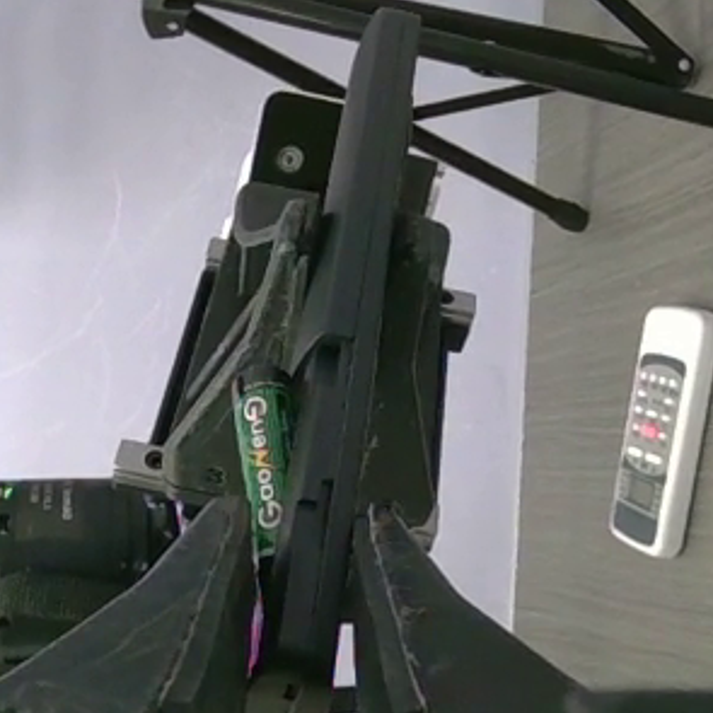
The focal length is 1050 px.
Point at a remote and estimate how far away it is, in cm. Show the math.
Location: (682, 329)
Edge pixels: (642, 549), (687, 309)
Apparent span = sqrt((687 - 642)^2 + (549 - 309)^2) = 244 px
Actual span ≈ 13.1 cm
Distance from the camera = focal length * actual span / apparent span = 1050 * 13.1 / 244 = 56.4 cm
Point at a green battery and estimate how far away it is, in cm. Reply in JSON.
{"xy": [269, 462], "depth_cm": 15.9}
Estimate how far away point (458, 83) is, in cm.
82.9
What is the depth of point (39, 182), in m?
0.751
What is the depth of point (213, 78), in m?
0.787
